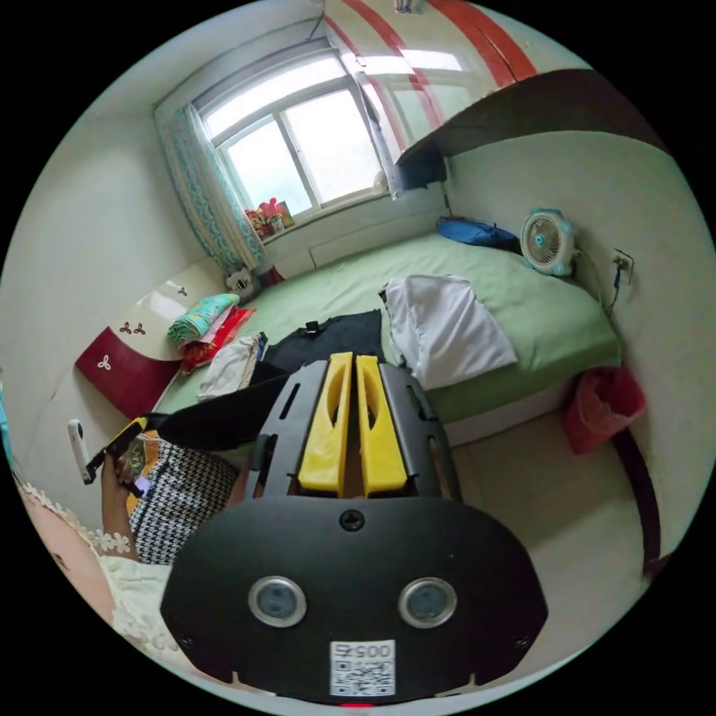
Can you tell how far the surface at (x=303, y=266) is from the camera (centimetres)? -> Depth: 205.7 cm.
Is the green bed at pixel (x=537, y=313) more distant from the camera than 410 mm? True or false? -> true
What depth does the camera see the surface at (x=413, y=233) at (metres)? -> It's about 1.842 m away.
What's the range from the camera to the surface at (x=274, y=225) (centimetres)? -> Its depth is about 180.6 cm.
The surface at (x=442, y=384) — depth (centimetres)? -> The surface at (x=442, y=384) sits about 51.0 cm away.
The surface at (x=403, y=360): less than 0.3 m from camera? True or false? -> false
